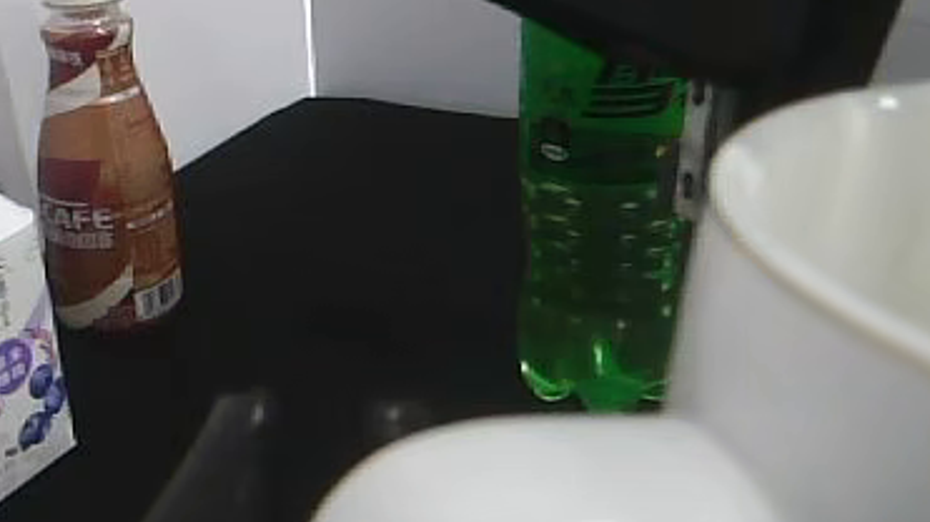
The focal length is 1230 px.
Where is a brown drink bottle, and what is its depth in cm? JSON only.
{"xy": [109, 146], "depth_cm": 50.9}
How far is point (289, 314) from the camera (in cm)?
54.2
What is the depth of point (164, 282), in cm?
53.8
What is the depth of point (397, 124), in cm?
75.4
